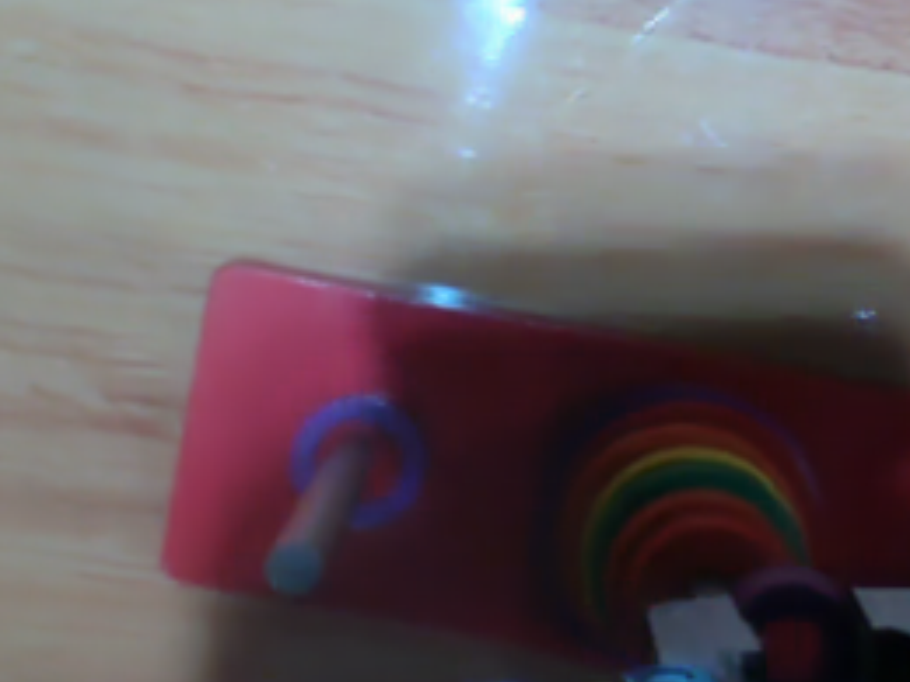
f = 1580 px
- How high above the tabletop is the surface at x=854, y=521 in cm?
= 0.0
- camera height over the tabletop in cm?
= 28.6
